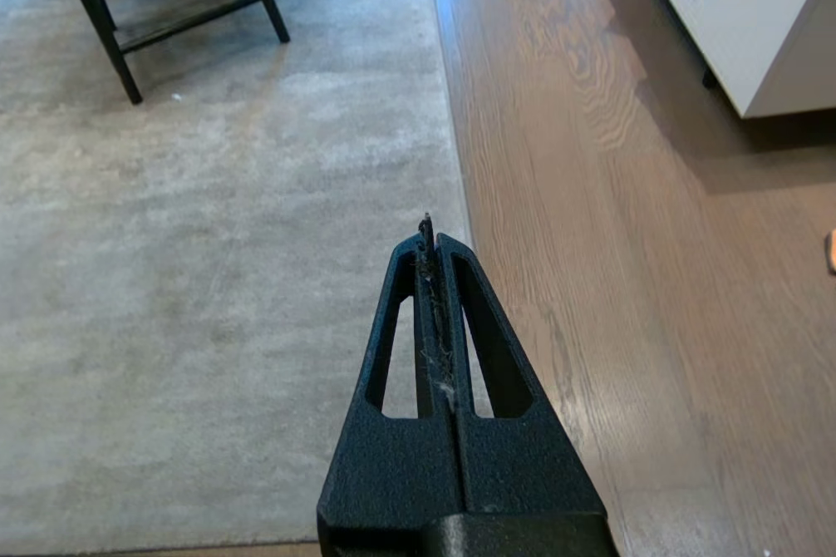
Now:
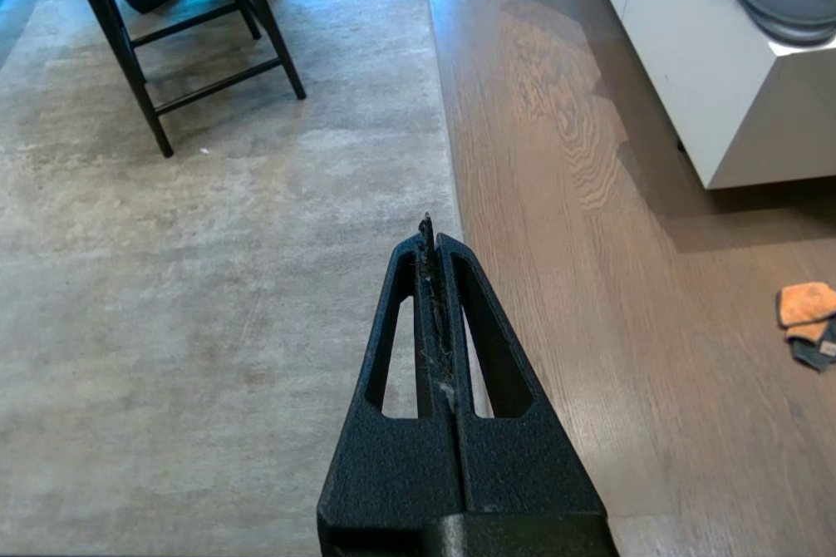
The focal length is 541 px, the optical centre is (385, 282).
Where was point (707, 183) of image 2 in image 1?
[743, 111]
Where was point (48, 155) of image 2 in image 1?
[6, 105]
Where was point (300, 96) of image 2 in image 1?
[283, 40]
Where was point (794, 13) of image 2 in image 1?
out of view
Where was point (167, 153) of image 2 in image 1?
[135, 100]
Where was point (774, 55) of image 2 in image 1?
out of view
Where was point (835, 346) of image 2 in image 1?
out of view
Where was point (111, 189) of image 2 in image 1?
[72, 139]
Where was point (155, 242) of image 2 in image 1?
[118, 192]
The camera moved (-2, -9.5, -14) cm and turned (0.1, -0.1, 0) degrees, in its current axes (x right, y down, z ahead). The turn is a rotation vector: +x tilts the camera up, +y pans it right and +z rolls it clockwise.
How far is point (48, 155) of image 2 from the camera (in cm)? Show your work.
Same point in image 1: (6, 105)
Lens distortion: small
Without the rotation = (6, 105) rotated by (-0.1, 0.1, 0) degrees = (8, 106)
Parallax in y = 106 - 155 = -49 px
Pixels from centre = 106 - 282 = -176 px
Depth = (focal length · move down - pixels from centre · move ahead) / parallax = (541 · (-9.5) - (-176) · (-14)) / (-49) = (-5139.5 - 2464) / (-49) = -7603.5 / (-49) = 155.2 cm
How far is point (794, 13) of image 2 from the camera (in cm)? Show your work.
Same point in image 1: out of view, so can't triangulate
Depth ≈ 79.6 cm
